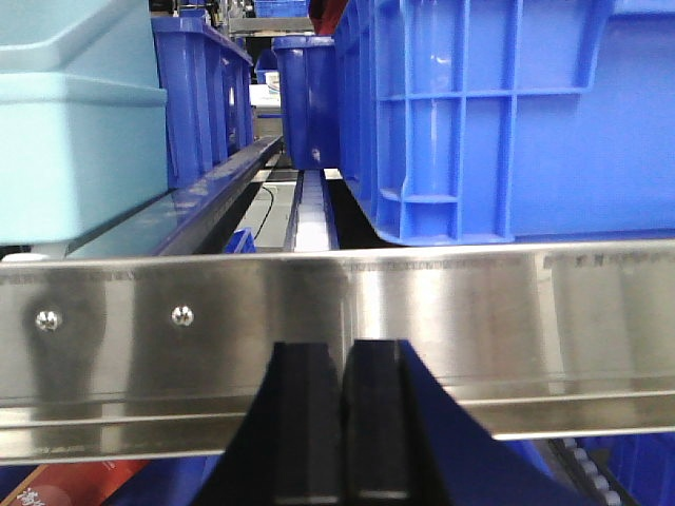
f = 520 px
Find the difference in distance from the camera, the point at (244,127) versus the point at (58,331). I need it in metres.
0.657 meters.
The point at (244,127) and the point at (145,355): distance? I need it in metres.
0.699 meters.
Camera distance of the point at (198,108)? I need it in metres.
0.556 meters.
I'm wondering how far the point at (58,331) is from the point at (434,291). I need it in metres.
0.161 meters.
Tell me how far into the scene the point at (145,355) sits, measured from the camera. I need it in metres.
0.224 meters.
